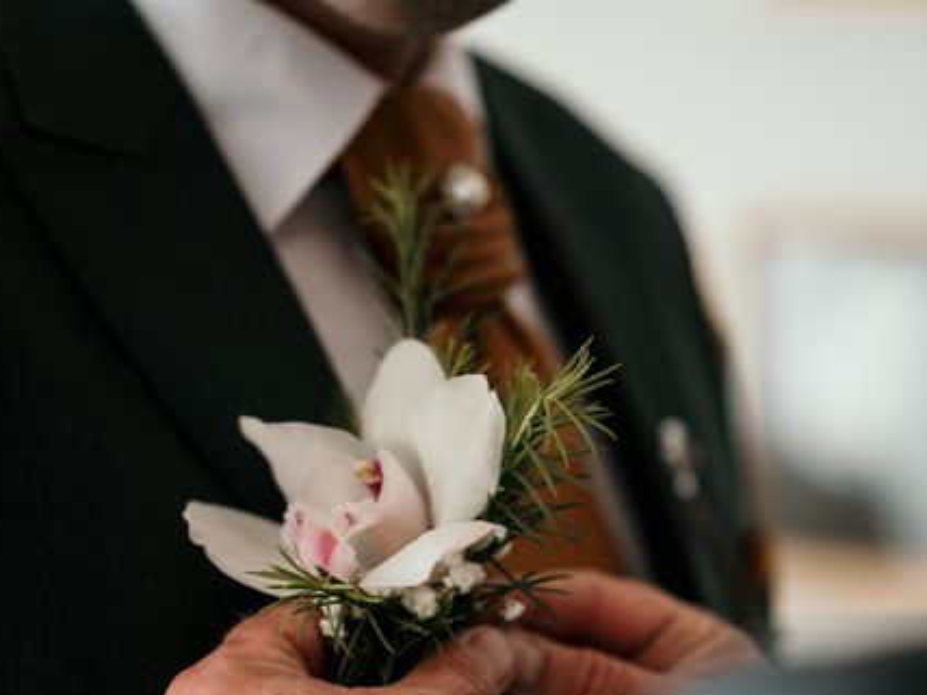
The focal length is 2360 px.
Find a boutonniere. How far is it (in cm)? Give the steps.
Position in the image: (414, 483)
Opposite edges: (336, 678), (449, 219)
Size in the image = sqrt((449 - 336)^2 + (678 - 219)^2) = 473 px
Actual size: about 12.7 cm
Depth = focal length * actual size / size in the image = 2360 * 12.7 / 473 = 63.4 cm
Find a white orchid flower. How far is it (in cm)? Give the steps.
Position in the image: (371, 483)
Opposite edges: (213, 561), (503, 416)
Size in the image = sqrt((503 - 213)^2 + (561 - 416)^2) = 324 px
Actual size: about 8.7 cm
Depth = focal length * actual size / size in the image = 2360 * 8.7 / 324 = 63.4 cm
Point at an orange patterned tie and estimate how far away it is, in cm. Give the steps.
Position in the image: (475, 273)
Opposite edges: (401, 92), (601, 568)
Size in the image = sqrt((601 - 401)^2 + (568 - 92)^2) = 516 px
Actual size: about 17.0 cm
Depth = focal length * actual size / size in the image = 2360 * 17.0 / 516 = 77.8 cm
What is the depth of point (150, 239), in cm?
70.7
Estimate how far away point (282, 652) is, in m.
0.62
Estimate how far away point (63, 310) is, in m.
0.69
